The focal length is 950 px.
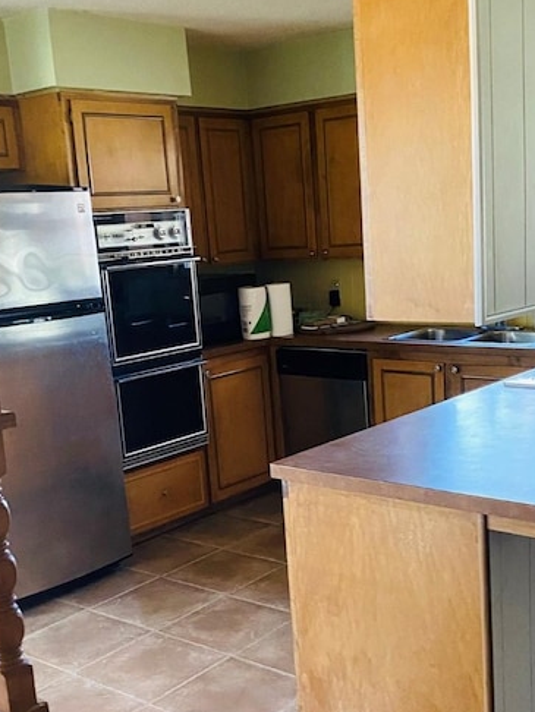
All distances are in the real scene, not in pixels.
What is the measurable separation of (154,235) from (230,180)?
96cm

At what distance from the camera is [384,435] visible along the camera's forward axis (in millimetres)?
2606

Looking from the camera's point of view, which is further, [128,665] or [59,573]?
[59,573]

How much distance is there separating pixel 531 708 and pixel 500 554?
47cm

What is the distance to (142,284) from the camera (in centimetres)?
442

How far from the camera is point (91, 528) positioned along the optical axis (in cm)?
408

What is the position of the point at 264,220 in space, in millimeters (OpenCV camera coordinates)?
(-14, -769, 5504)

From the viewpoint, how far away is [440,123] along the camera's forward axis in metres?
1.99

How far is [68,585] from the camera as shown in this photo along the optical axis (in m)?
4.06

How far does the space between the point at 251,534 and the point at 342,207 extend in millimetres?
1807

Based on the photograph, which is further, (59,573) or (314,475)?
(59,573)

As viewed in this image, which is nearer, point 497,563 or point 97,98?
point 497,563

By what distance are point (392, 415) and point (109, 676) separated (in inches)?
82.2

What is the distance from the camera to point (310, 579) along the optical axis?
244cm

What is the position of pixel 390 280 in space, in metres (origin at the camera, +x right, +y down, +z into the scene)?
(0.28, -0.17, 2.13)

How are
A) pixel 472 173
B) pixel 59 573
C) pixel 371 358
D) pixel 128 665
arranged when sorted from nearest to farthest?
pixel 472 173
pixel 128 665
pixel 59 573
pixel 371 358

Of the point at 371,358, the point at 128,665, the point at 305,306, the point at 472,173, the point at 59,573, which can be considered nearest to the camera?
the point at 472,173

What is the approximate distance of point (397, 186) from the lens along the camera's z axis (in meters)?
2.09

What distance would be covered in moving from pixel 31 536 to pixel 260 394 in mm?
1692

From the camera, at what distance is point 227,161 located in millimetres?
5345

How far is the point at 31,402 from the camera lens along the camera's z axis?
3.83 meters

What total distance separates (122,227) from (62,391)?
2.84ft

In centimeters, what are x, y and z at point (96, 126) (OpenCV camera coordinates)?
(-76, -102, 436)
